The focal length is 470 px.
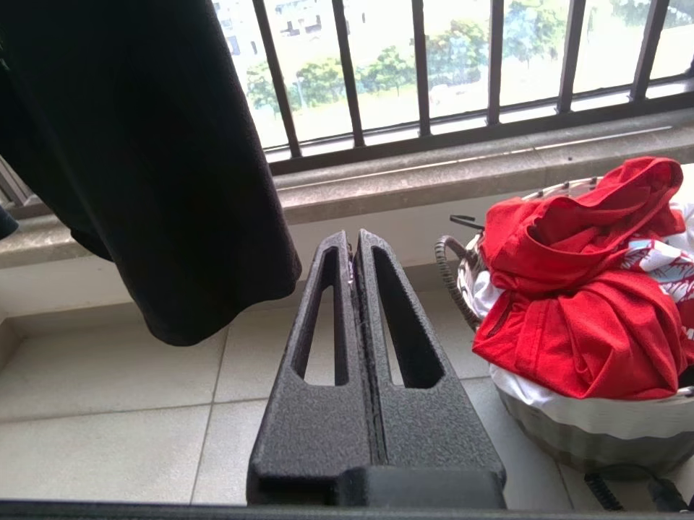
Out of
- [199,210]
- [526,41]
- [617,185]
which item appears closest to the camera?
[199,210]

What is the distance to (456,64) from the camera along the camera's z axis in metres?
0.89

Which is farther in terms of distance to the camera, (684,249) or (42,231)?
(42,231)

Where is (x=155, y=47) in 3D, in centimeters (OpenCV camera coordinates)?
(-11.2, -12.4, 26.5)

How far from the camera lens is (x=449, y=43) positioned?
2.821 feet

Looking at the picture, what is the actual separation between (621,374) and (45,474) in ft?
3.31

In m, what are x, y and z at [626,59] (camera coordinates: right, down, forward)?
(0.507, -0.367, 0.902)

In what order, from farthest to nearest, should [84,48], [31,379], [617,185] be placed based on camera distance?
[31,379] > [617,185] > [84,48]

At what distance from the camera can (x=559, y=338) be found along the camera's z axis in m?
0.50

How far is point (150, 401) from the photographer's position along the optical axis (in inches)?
37.95

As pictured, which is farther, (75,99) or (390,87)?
(390,87)

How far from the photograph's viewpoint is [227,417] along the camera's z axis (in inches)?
35.88

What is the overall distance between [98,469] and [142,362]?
24.7cm

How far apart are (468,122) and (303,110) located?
0.32 m

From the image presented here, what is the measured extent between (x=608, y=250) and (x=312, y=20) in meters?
0.60

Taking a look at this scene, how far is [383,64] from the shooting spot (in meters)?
0.88

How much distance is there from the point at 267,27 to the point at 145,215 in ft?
1.96

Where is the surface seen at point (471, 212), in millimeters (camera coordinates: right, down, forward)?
(239, -93, 943)

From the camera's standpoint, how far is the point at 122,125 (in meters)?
0.29

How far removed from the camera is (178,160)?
0.31 m

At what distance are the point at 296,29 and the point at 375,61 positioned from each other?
0.505ft

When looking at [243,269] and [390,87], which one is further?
[390,87]

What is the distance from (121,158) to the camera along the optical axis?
30.0 cm
